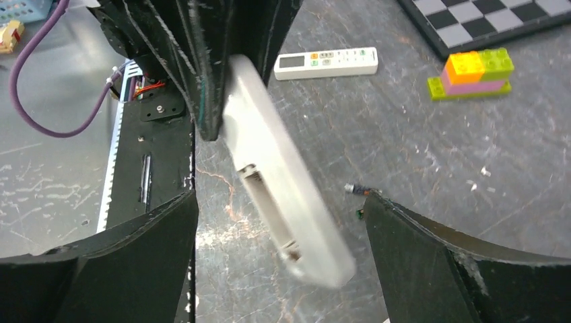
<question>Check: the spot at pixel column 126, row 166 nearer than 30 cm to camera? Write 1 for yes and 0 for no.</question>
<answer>0</answer>
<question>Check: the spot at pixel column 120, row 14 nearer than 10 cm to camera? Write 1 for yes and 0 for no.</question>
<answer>0</answer>
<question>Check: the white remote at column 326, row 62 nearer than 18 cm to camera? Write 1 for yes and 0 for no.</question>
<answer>0</answer>
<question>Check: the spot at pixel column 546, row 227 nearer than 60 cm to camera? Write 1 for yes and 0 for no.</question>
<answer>1</answer>
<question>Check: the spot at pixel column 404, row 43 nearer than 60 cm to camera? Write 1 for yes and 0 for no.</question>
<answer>1</answer>
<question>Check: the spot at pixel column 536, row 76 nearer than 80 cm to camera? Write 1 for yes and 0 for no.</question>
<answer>1</answer>
